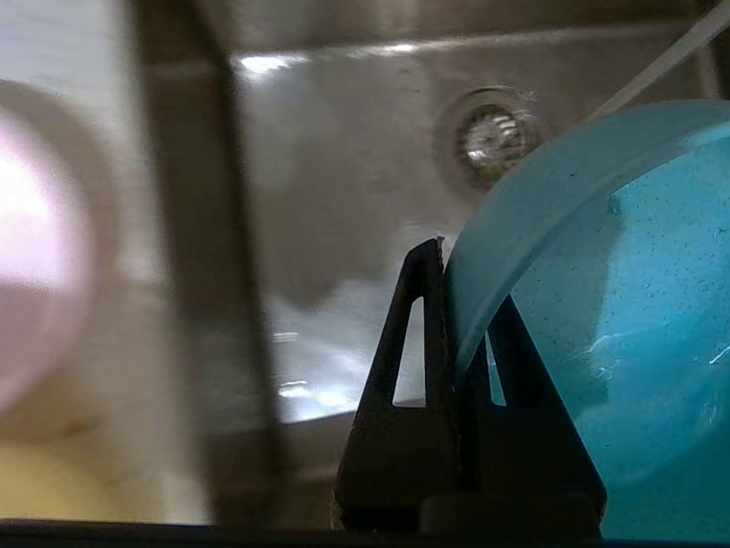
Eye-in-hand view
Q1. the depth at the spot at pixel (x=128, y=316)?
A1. roughly 21.5 centimeters

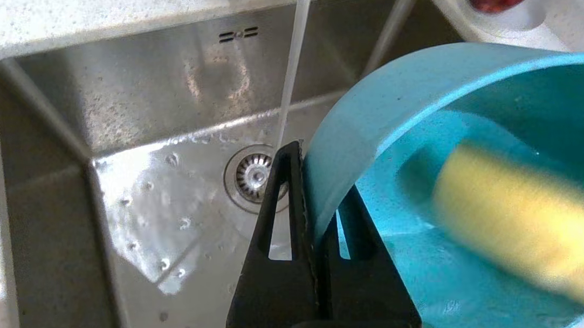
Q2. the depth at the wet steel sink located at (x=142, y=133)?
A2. roughly 49.0 centimeters

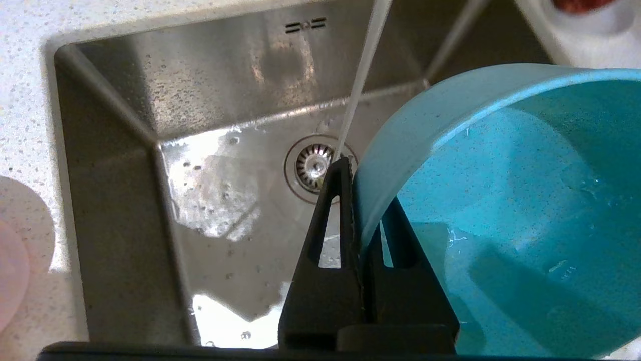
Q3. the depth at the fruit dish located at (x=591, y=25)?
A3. roughly 34.2 centimeters

